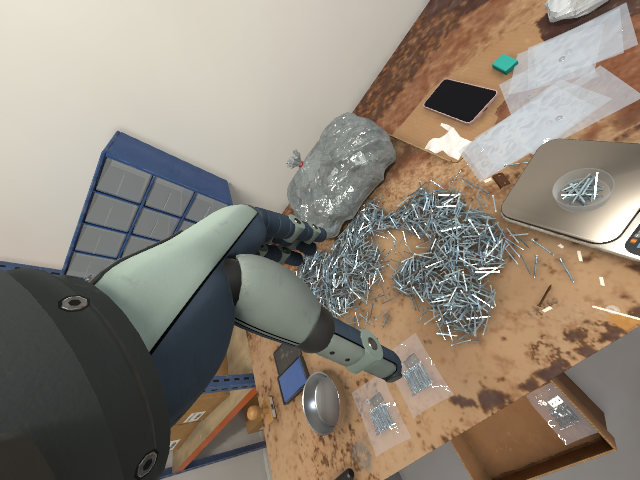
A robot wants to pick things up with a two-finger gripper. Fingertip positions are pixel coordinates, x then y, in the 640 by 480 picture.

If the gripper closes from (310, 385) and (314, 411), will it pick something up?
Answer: No

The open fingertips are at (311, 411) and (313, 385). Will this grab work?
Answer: No

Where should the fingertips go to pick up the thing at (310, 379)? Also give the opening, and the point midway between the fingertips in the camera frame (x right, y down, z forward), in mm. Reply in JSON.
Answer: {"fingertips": [[318, 365], [320, 390]], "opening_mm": 53, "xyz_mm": [-2, 329, 578]}

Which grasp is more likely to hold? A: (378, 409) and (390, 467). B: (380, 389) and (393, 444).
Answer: B

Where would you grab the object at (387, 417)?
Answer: [[377, 390], [392, 444]]

